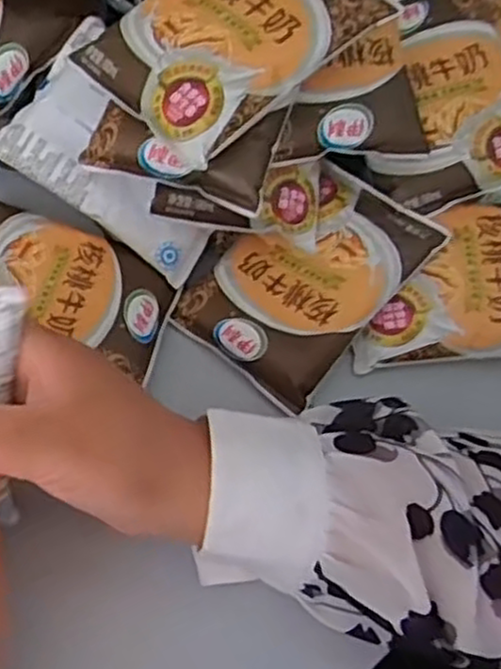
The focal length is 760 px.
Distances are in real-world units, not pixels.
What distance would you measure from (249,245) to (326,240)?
45 mm

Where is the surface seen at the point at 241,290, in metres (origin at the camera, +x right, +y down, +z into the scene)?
(-0.006, -0.023, 0.430)

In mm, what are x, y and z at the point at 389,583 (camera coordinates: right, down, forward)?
(56, 103, 309)

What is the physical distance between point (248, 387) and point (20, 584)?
6.24 inches

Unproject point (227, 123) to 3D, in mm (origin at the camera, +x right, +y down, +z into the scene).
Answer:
(-12, -96, 366)

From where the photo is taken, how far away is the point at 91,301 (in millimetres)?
407

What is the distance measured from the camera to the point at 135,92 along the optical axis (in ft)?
1.23

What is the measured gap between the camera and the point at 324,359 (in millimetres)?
412

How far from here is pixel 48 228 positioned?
1.397 ft

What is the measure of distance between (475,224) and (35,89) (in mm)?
258

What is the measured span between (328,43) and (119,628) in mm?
299

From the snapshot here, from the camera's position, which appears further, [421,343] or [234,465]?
[421,343]

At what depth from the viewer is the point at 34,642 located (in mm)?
345

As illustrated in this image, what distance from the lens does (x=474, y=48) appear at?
46.4 centimetres

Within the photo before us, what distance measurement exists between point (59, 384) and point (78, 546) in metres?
0.11

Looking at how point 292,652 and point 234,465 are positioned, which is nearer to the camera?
point 234,465

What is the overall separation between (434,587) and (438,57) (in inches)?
11.68

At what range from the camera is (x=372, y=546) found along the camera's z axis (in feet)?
1.00

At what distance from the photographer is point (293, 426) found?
12.89 inches

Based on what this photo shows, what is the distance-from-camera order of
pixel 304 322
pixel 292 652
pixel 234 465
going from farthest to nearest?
pixel 304 322 > pixel 292 652 > pixel 234 465

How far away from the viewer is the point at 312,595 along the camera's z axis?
1.093 ft

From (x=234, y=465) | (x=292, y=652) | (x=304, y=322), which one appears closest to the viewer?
(x=234, y=465)
